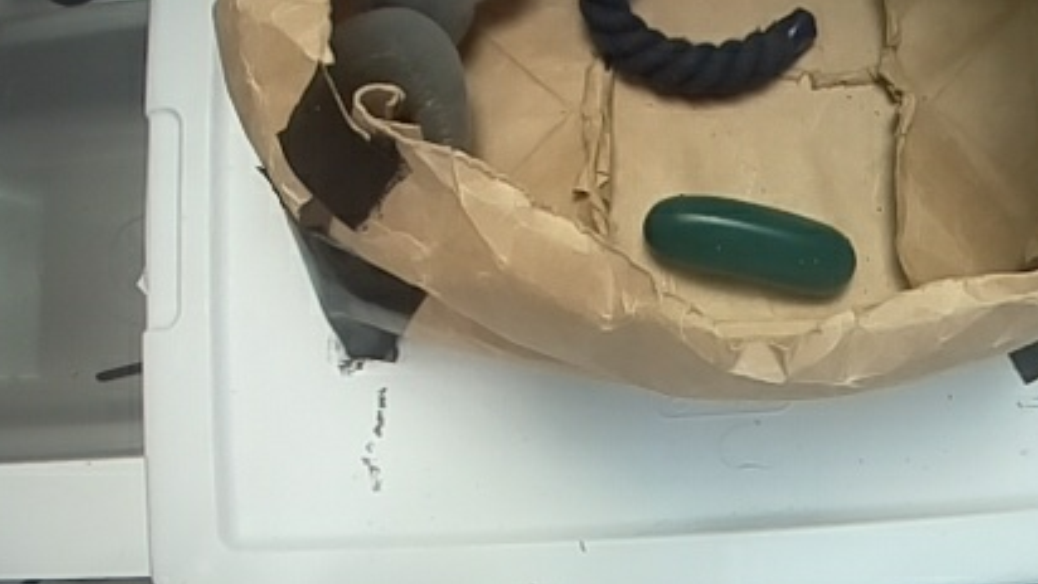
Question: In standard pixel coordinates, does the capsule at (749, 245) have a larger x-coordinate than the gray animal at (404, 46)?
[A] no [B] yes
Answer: B

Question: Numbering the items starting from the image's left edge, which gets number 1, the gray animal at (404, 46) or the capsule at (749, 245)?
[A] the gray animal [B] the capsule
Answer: A

